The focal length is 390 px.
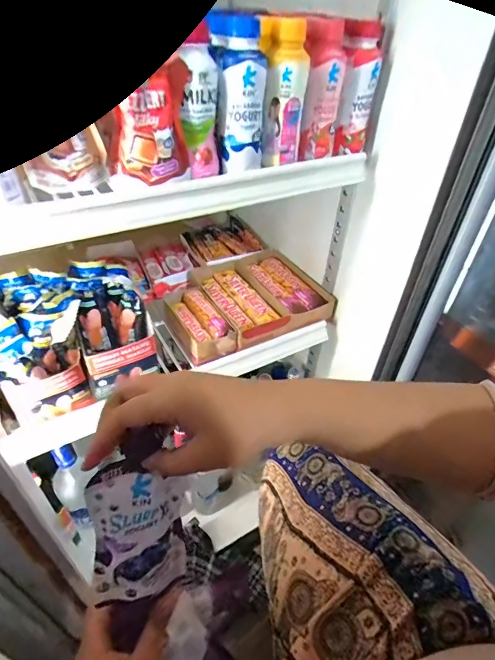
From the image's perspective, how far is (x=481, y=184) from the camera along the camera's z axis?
38.2 cm

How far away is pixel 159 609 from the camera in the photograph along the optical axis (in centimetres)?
35.2

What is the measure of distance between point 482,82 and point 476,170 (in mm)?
74

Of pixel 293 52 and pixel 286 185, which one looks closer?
pixel 293 52

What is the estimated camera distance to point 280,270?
73.9 centimetres

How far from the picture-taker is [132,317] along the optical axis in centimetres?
53.6

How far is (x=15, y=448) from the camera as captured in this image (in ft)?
1.541

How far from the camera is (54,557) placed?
1.510ft

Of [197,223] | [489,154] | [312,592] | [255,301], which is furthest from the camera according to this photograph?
[197,223]

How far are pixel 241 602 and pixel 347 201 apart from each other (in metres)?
0.707

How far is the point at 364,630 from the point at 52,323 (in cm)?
46.2

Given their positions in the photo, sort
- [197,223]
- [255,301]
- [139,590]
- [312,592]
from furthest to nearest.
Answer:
1. [197,223]
2. [255,301]
3. [312,592]
4. [139,590]

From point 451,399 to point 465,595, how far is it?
0.714 feet

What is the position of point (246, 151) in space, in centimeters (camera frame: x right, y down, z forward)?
(-0.1, -19.0, 41.7)

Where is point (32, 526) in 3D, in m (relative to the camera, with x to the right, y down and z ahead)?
(-0.226, 0.206, 0.409)

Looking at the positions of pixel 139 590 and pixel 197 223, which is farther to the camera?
pixel 197 223

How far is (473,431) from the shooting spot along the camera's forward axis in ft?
1.028

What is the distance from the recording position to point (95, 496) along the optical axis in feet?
0.985

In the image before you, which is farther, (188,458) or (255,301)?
(255,301)

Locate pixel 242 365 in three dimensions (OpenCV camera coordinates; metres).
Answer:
(-0.008, 0.059, 0.650)

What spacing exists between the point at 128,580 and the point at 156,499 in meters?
0.073

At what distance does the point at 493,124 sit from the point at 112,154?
0.356 m

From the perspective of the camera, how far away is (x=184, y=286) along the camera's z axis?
710mm
